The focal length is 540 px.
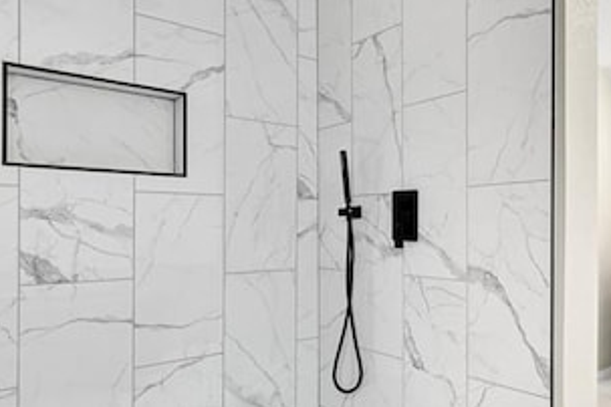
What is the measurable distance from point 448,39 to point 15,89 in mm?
1427

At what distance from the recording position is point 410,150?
2.00m

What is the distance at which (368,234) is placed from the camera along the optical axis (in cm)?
222

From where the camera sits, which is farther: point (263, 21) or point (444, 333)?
point (263, 21)

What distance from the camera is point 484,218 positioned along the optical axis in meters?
1.67

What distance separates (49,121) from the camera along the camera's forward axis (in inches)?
82.5

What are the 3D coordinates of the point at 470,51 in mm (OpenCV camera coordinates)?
(554, -502, 1748)

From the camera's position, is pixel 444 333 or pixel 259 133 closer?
pixel 444 333

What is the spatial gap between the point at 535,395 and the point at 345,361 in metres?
0.99

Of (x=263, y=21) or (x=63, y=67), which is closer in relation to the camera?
(x=63, y=67)

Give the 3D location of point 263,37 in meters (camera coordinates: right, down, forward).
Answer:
(-0.15, -0.69, 2.43)

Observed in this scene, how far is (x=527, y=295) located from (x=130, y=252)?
1402mm

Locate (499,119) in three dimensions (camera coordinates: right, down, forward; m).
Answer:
(0.61, -0.26, 1.63)

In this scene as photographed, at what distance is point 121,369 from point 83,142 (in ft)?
2.66

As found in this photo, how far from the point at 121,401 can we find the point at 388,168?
1.27m

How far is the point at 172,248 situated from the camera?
86.5 inches

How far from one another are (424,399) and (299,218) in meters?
0.98

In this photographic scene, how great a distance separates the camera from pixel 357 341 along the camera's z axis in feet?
7.37

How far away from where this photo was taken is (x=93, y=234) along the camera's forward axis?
207 cm

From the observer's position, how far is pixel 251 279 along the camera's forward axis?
2354 mm

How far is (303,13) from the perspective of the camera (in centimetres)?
254
